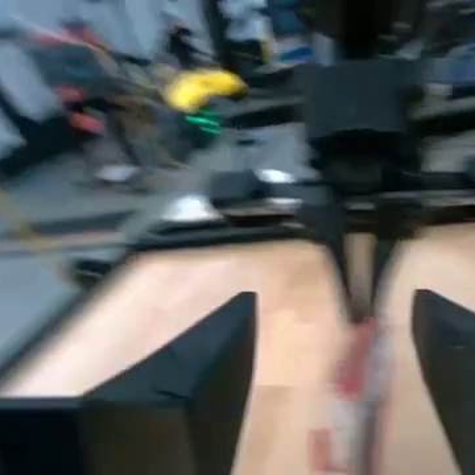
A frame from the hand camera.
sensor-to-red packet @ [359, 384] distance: 18.9 centimetres
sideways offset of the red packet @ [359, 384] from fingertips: 1.7 centimetres right
